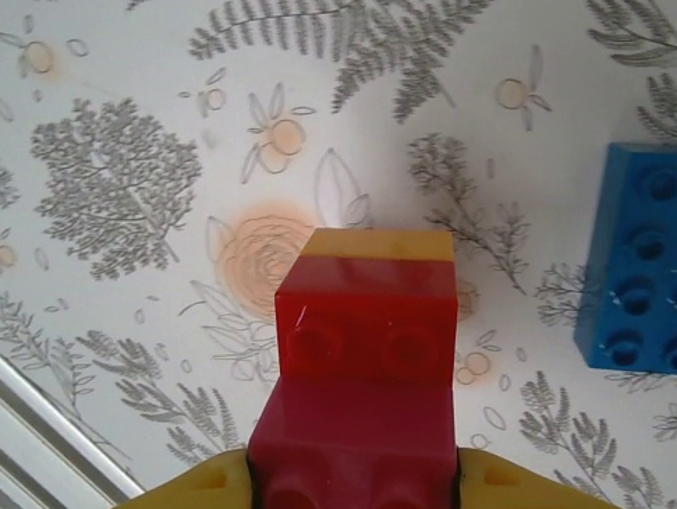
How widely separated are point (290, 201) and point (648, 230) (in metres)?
0.103

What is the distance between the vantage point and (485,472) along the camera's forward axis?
0.263ft

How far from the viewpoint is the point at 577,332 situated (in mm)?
172

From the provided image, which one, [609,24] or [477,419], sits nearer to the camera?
[609,24]

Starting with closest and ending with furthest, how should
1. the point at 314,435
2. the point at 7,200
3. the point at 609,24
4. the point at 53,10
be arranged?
the point at 314,435
the point at 609,24
the point at 53,10
the point at 7,200

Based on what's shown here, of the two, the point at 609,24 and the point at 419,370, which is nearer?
the point at 419,370

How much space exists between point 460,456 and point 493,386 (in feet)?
0.350

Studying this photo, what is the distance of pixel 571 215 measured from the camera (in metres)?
0.163

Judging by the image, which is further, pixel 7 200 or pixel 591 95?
pixel 7 200

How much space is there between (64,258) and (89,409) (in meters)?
0.064

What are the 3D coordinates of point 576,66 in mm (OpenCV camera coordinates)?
(66, -52, 150)

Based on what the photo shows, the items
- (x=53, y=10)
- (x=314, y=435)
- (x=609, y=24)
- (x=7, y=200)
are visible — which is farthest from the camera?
(x=7, y=200)

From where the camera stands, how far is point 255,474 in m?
0.084

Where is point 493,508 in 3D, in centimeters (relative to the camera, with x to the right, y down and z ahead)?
(2.0, 3.3, 7.0)

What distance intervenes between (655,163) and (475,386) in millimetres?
91

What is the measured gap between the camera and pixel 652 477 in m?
0.188

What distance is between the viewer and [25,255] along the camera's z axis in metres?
0.196

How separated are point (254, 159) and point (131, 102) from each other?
0.042 meters

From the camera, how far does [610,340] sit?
15.2 centimetres

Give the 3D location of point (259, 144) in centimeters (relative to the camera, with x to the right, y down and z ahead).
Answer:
(-2.4, -3.4, 17.1)

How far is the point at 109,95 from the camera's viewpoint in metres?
0.173

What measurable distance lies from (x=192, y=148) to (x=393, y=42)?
0.070 m

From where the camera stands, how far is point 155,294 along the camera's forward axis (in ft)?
0.635
